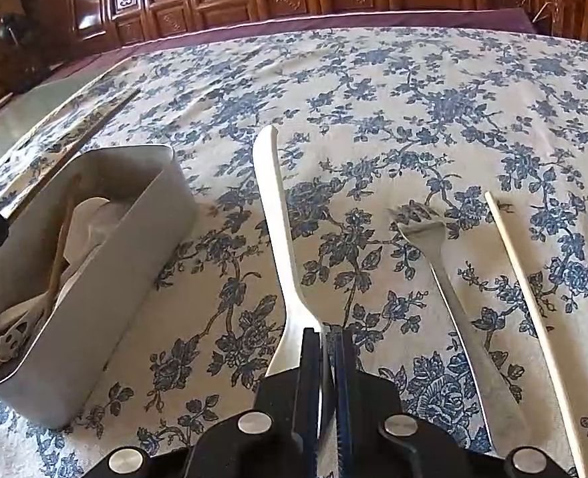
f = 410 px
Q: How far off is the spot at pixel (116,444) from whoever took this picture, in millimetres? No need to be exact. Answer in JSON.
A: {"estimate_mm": 184}
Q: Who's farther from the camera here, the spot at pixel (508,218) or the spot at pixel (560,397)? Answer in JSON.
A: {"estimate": "spot at pixel (508,218)"}
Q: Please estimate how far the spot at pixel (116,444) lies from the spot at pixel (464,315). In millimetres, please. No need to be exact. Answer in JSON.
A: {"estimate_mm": 197}
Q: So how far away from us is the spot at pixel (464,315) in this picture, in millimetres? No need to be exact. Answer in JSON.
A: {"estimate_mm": 202}
